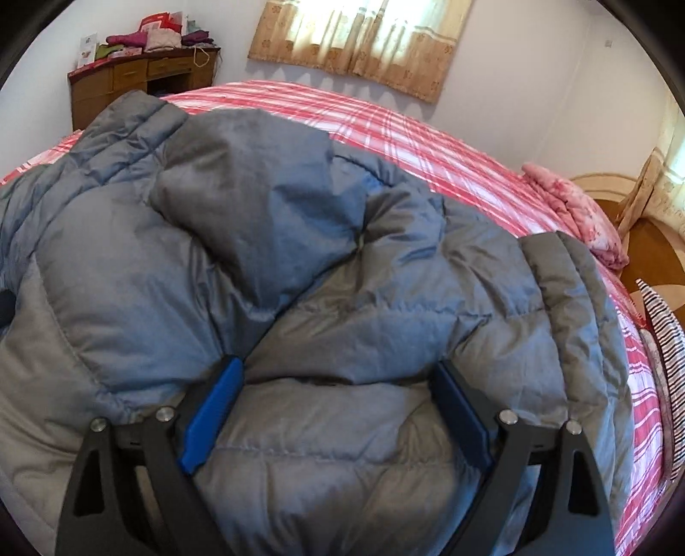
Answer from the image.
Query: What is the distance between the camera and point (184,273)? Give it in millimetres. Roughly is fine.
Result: 97mm
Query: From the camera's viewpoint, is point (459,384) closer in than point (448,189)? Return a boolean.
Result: true
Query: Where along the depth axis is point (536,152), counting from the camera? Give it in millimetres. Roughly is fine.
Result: 1364mm
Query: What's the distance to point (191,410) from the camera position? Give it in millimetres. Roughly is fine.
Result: 65mm
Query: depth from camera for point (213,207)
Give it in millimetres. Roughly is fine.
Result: 100mm
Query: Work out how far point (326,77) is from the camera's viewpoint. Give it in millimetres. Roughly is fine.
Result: 1420mm
